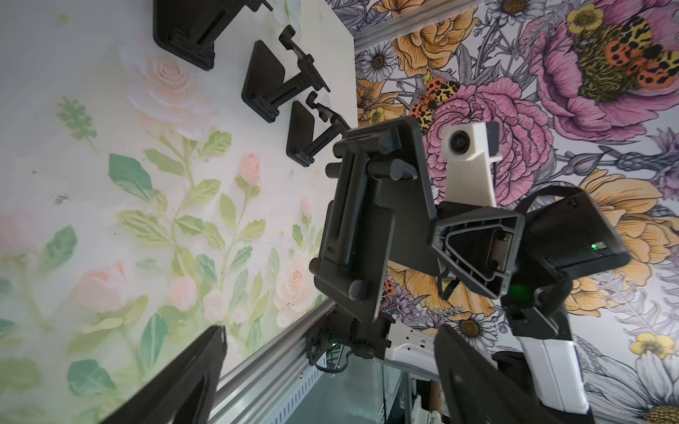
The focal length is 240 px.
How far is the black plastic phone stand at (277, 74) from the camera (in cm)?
37.5
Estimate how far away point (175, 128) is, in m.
0.294
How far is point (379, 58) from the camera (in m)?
0.805
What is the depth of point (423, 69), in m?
0.739
